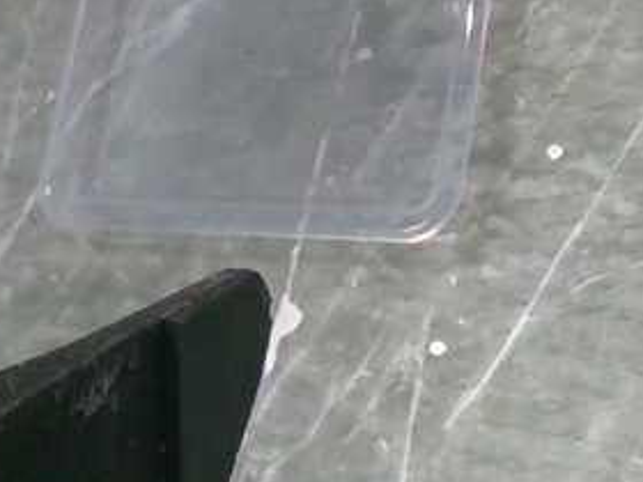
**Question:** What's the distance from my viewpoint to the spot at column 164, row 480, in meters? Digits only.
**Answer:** 0.124

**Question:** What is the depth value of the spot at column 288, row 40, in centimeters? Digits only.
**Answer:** 49.7

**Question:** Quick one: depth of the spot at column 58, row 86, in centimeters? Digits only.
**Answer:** 59.0

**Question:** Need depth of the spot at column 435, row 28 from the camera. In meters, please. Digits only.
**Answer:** 0.446

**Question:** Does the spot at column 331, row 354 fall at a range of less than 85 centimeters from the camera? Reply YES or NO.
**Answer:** YES.

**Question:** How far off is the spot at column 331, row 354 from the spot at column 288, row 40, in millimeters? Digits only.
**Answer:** 155

